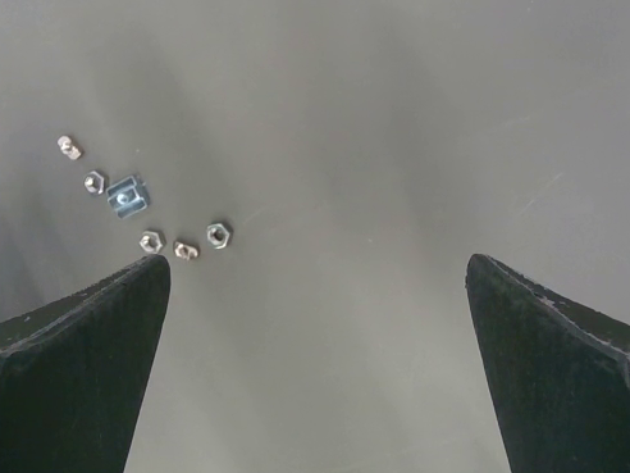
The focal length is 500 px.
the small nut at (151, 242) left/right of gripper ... left
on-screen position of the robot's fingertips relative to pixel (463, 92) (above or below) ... below
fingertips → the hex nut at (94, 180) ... 19.5 centimetres
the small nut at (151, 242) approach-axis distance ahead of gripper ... 8.4 centimetres
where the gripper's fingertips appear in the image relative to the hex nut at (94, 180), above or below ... below
